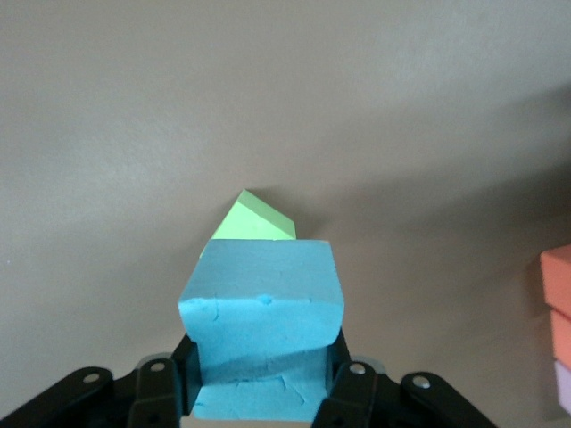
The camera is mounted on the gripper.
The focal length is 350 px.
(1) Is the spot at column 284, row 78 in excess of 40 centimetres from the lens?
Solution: no
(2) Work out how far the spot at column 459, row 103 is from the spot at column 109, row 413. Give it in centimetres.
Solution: about 34.7 centimetres
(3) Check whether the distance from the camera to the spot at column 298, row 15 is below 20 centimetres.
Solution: no
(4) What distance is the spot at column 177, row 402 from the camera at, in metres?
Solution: about 0.091 metres
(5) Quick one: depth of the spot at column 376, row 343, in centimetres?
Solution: about 37.7 centimetres
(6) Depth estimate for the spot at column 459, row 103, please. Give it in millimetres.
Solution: about 321 millimetres
